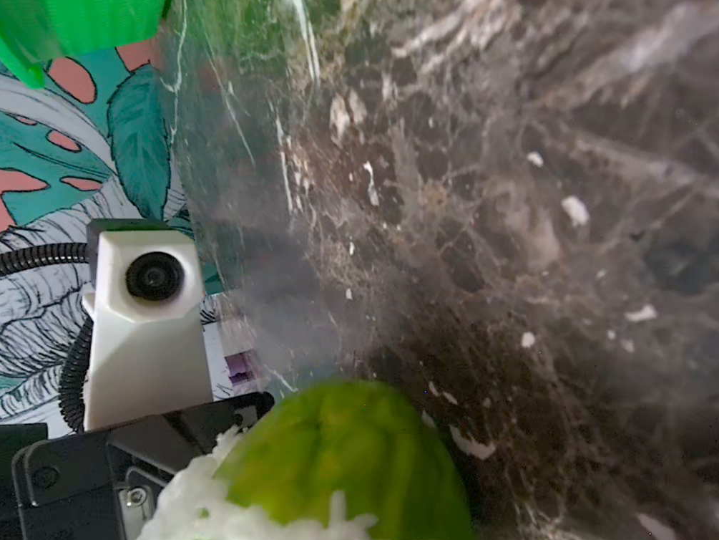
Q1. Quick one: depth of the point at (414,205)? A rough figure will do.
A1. 13 cm

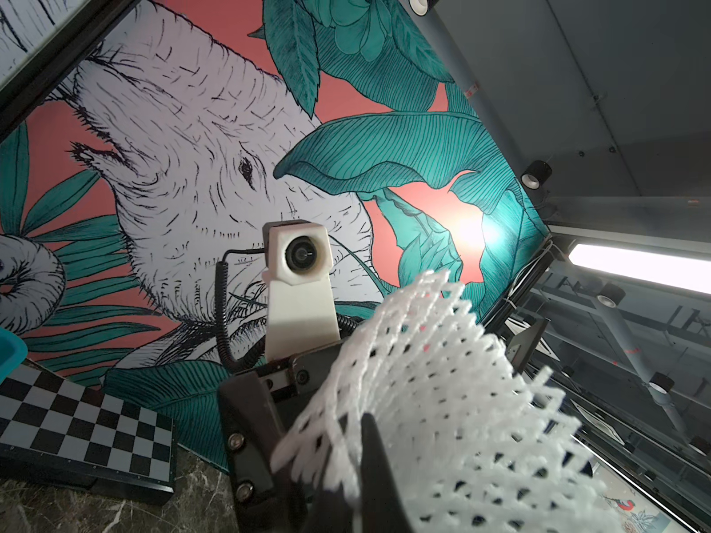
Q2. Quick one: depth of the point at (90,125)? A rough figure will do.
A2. 52 cm

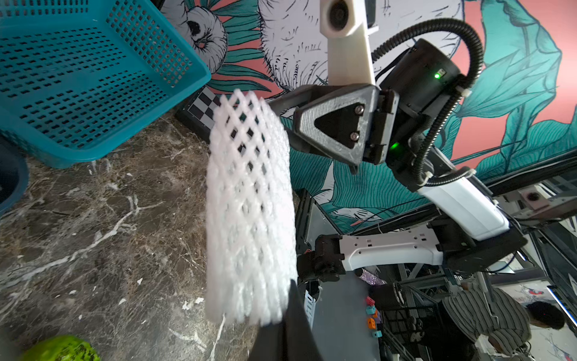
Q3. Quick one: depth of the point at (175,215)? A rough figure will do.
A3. 38 cm

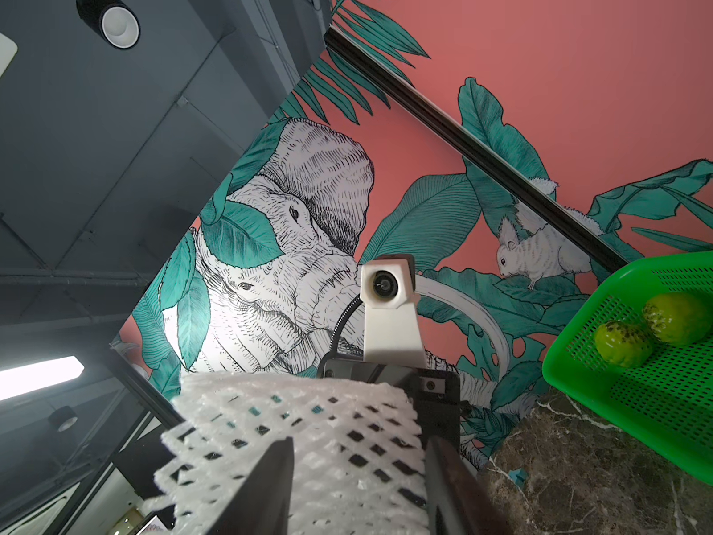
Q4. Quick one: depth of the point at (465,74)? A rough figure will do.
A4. 61 cm

